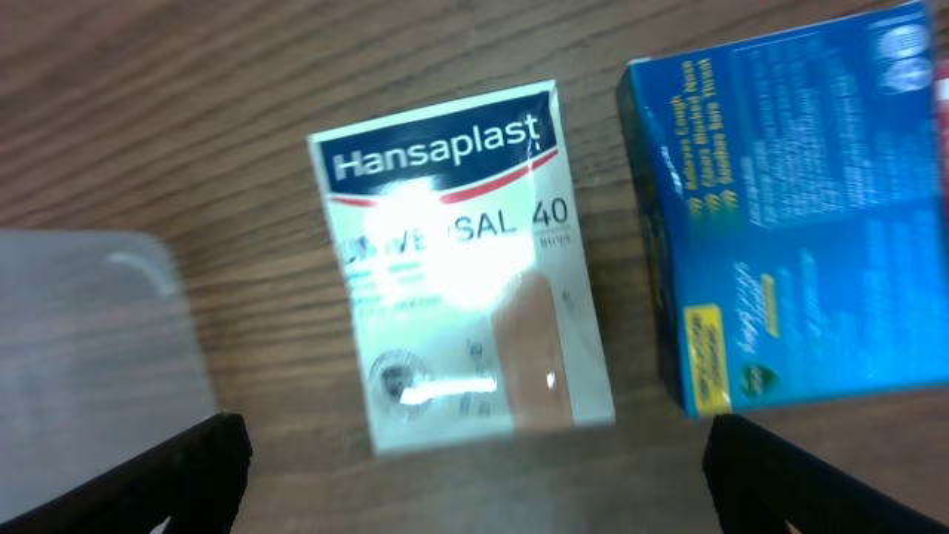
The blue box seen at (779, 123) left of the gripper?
No.
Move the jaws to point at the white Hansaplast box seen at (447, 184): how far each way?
Left by 0.01 meters, then up by 0.03 meters.
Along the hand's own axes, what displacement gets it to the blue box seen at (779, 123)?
Right by 0.09 meters, then up by 0.05 meters, then forward by 0.07 meters.
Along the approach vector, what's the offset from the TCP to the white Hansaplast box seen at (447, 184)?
0.07 meters.
